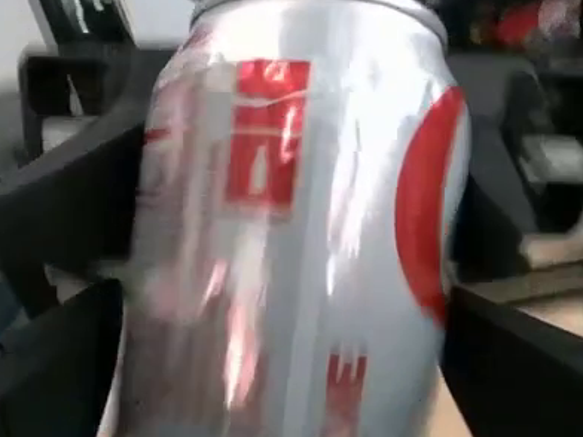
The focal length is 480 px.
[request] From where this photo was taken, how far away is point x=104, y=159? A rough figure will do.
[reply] Close to 3 in.
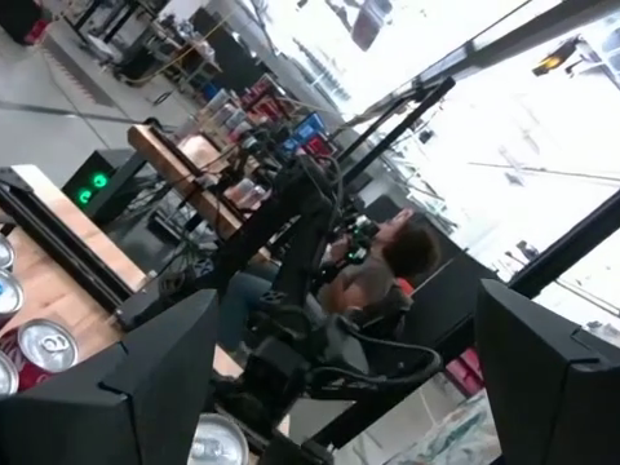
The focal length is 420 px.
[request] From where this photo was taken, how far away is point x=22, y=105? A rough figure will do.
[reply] Close to 116 in.
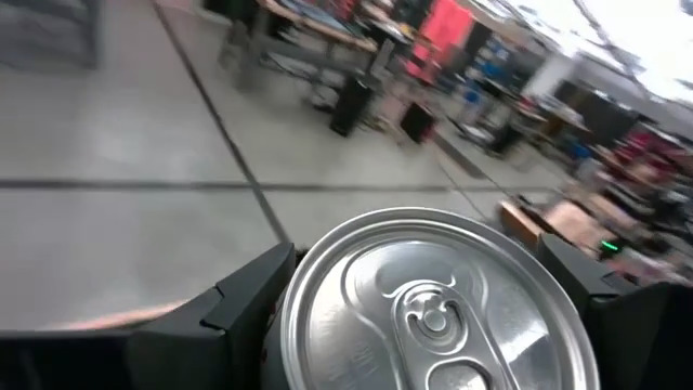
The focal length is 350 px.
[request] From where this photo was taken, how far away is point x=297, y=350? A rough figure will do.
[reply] Close to 3 in.
